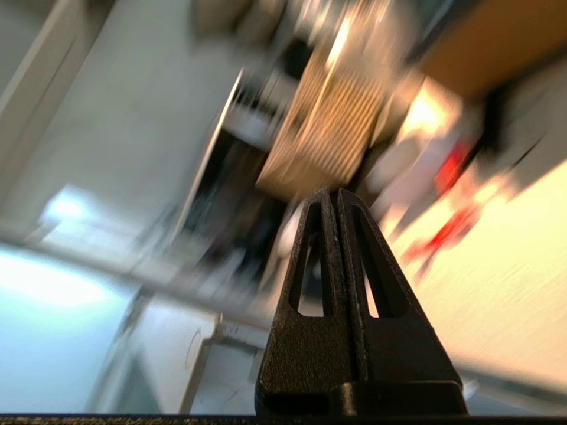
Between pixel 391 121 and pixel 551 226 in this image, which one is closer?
pixel 551 226

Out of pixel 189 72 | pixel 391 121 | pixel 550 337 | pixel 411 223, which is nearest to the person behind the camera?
pixel 550 337

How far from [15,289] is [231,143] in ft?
1.987

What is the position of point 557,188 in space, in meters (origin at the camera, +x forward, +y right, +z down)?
(0.418, 0.311, -0.027)

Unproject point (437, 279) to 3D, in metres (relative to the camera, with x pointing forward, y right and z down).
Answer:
(0.522, 0.213, 0.093)

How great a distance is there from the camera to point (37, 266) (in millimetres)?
670

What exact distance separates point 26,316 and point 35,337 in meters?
0.038

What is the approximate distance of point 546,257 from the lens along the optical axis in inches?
15.59

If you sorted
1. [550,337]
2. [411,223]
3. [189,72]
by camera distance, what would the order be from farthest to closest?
[189,72], [411,223], [550,337]

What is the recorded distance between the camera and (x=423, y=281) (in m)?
0.541

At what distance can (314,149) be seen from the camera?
84.0 centimetres

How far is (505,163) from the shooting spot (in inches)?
19.57

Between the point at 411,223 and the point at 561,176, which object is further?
the point at 411,223

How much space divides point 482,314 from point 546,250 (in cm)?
10.0

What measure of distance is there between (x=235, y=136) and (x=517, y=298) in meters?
0.829

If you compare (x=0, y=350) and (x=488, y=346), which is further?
(x=0, y=350)

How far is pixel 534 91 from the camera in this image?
50.5cm

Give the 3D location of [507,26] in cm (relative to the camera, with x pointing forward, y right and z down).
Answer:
(45.0, 27.3, -22.6)

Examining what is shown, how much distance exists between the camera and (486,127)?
0.548 meters

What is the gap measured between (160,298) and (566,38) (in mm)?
754

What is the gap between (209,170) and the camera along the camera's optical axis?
1048 mm

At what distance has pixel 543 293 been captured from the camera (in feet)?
1.256

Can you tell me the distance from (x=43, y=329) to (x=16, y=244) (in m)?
0.150
